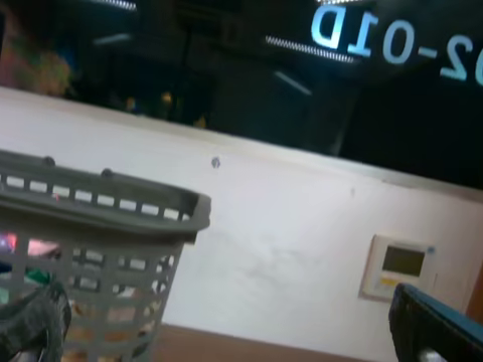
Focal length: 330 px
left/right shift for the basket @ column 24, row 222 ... left: 6.3 inches
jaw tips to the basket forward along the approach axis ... 5.6 inches
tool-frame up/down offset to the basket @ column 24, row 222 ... down: 2.5 inches
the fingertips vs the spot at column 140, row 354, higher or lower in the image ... higher
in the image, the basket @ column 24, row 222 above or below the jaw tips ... above
